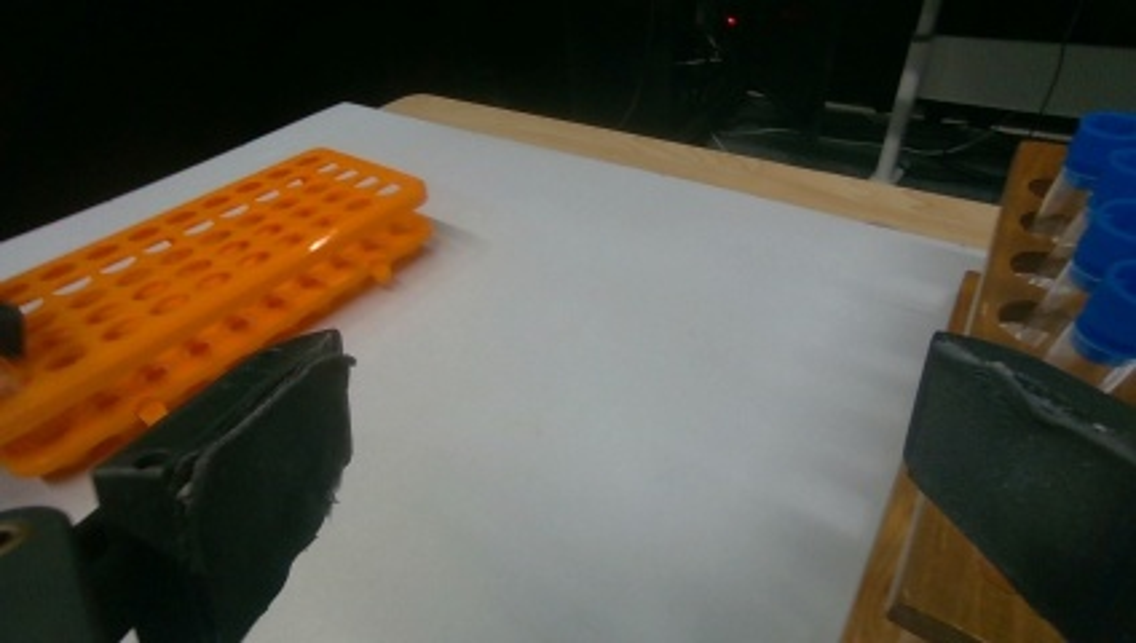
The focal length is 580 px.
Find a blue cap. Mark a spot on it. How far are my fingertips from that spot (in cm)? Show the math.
Where the fingertips would meet: pixel (612, 354), depth ~ 11.2 cm
Blue cap: pixel (1105, 320), depth ~ 12.0 cm
Forward = object depth - fingertip depth = 12.0 - 11.2 = 0.8 cm
Right of the fingertips ~ 10.3 cm
Down from the fingertips ~ -0.7 cm
Distance = sqrt(forward**2 + right**2 + down**2) = sqrt(0.8**2 + 10.3**2 + (-0.7)**2) = 10.4 cm
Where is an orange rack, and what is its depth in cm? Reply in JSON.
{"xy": [151, 306], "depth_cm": 28.0}
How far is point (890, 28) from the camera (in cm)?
177.0
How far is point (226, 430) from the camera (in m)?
0.061
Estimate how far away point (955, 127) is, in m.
1.803
